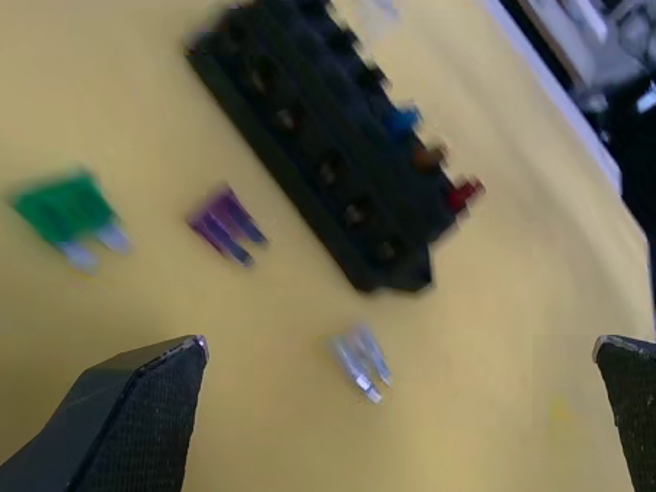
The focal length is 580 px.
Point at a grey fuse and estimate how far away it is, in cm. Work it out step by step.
Location: (364, 361)
Edges: (349, 334), (380, 391)
Apparent size = √((380 - 349)² + (391 - 334)²) = 65 px
Physical size ≈ 1.9 cm
Depth = focal length · physical size / apparent size = 580 · 1.9 / 65 = 17.0 cm
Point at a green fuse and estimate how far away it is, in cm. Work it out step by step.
Location: (66, 213)
Edges: (49, 179), (92, 265)
Apparent size = √((92 - 49)² + (265 - 179)²) = 96 px
Physical size ≈ 2.0 cm
Depth = focal length · physical size / apparent size = 580 · 2.0 / 96 = 12.1 cm
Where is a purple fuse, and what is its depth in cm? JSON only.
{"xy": [227, 221], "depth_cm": 15.2}
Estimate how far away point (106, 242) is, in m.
0.123
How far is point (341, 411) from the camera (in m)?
0.149
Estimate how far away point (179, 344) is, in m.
0.091
